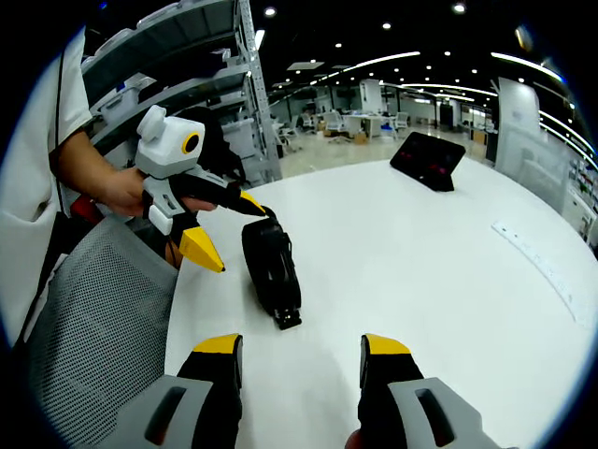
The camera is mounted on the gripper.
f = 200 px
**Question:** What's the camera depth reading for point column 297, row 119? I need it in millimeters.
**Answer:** 5013 mm

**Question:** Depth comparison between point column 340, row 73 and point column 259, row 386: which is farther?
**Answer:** point column 340, row 73

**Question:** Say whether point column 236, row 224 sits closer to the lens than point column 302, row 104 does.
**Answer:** yes

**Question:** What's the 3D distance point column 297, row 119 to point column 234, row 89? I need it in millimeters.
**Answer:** 4556 mm

